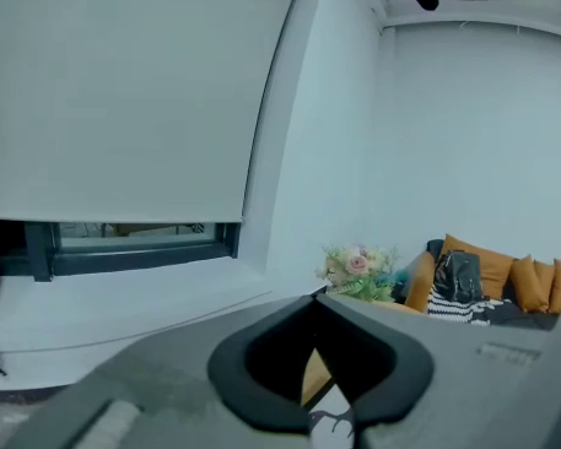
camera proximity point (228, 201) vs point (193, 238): point (228, 201)
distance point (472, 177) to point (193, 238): 1976 millimeters
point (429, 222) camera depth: 1178 millimeters
